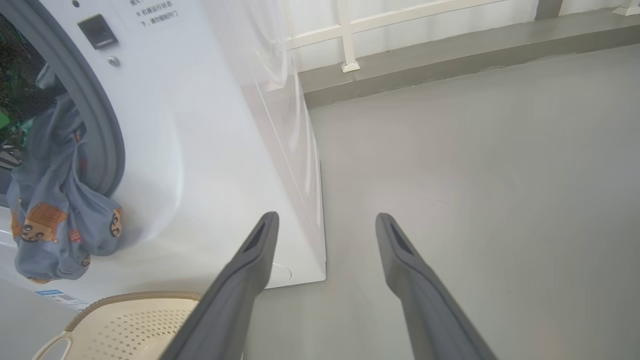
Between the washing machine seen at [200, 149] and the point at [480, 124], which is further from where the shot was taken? Out of the point at [480, 124] and the washing machine seen at [200, 149], the one further from the camera is the point at [480, 124].
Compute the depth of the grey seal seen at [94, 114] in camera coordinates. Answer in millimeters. From where the picture was taken, the grey seal seen at [94, 114] is about 221 mm away.
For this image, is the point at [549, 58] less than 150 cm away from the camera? Yep
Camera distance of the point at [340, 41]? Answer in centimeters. The distance from the camera to the point at [340, 41] is 89.2 cm.
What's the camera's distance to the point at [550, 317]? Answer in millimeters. Seen from the camera, the point at [550, 317] lies at a depth of 320 mm.
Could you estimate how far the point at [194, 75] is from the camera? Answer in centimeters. The depth of the point at [194, 75] is 18.7 cm.
